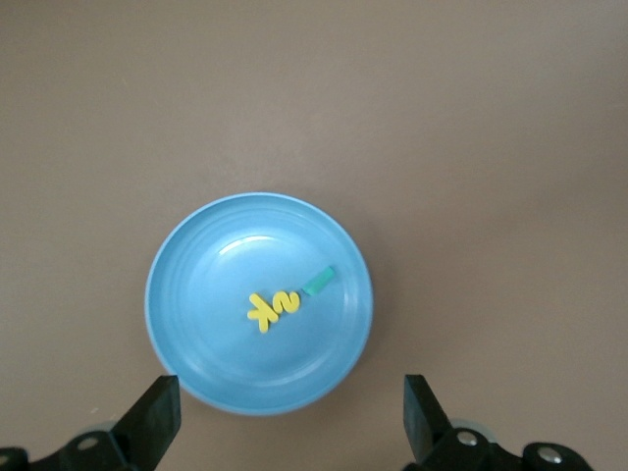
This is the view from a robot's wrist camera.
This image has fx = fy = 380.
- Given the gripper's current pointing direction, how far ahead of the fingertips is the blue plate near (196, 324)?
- approx. 0.179 meters
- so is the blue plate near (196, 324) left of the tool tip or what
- yes
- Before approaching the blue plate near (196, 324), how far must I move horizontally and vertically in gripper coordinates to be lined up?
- left by 0.100 meters; down by 0.031 meters
